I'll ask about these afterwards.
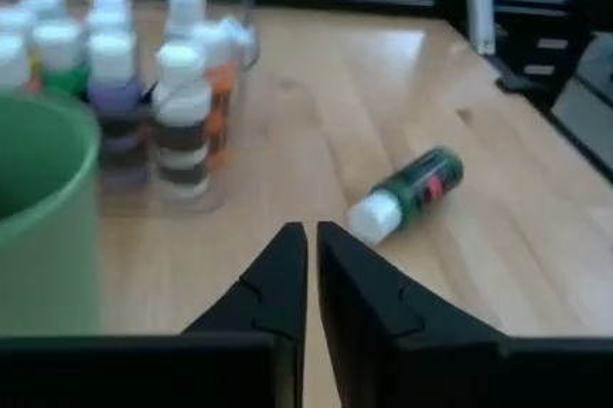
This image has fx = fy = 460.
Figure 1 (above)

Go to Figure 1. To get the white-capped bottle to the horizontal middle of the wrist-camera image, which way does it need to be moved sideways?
right

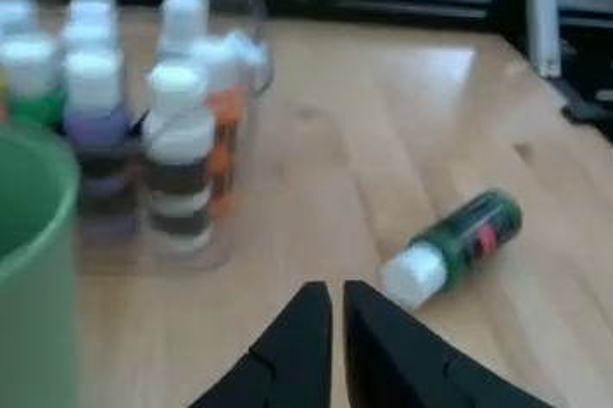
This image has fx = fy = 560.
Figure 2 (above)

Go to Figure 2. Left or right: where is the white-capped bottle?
left

